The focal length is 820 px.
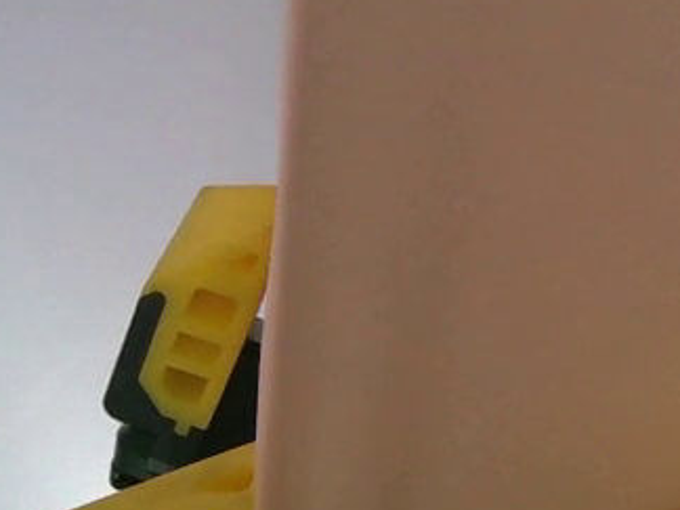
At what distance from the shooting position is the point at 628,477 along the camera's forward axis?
6.6cm

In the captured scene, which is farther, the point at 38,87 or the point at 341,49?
the point at 38,87

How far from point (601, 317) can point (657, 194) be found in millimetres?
10

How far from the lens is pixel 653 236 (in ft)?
0.194

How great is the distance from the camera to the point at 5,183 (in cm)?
72.6

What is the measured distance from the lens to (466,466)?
0.065 m

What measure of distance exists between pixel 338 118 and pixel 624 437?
0.111ft

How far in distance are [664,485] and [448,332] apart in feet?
0.076

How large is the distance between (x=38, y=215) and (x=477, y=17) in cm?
73.2

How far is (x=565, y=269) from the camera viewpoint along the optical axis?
0.197 feet

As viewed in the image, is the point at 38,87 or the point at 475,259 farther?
the point at 38,87

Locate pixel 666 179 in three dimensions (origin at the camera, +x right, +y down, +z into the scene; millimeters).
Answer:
(24, -5, 58)

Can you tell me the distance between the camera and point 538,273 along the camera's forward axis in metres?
0.060

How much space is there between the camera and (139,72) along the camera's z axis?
2.316 feet

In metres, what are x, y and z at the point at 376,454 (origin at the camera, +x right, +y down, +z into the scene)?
(0.003, 0.015, 0.064)

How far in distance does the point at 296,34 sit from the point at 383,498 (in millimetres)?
35

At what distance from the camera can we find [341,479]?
0.213ft

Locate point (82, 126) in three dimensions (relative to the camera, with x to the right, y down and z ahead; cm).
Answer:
(-21.3, -10.9, 71.6)

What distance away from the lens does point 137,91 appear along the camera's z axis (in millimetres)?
711
